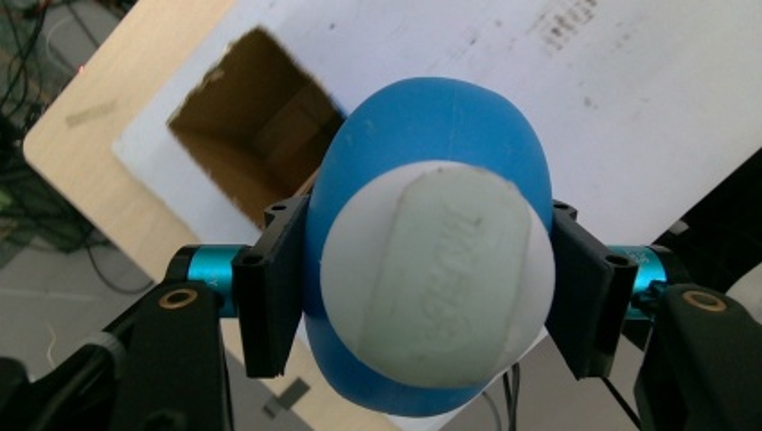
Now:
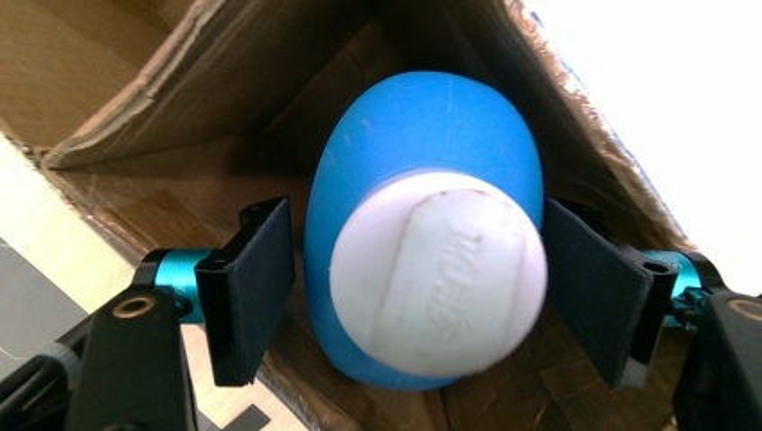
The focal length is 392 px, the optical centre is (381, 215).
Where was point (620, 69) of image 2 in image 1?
hidden
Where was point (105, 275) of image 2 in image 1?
hidden
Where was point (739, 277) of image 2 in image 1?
hidden
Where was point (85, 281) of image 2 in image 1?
hidden
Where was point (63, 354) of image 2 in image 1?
on the gripper
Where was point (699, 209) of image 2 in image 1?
hidden
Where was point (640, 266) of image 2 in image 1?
on the gripper
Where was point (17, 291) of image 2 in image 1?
hidden
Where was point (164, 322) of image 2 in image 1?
on the gripper
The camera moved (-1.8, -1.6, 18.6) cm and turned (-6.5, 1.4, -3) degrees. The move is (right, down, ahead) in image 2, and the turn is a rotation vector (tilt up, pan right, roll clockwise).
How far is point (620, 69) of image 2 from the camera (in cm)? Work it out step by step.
In image 1: hidden, so can't triangulate
Estimated depth ≈ 23.0 cm
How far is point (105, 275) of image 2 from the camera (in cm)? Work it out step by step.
In image 1: hidden, so can't triangulate
Estimated depth ≈ 29.7 cm
